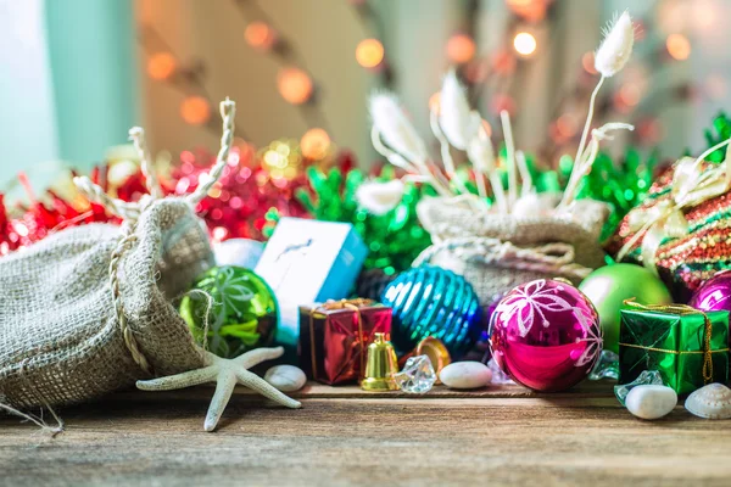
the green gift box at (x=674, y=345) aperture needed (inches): 1.9
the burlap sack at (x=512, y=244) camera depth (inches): 21.0
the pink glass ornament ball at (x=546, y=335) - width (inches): 2.0
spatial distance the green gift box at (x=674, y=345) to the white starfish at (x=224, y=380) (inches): 7.7
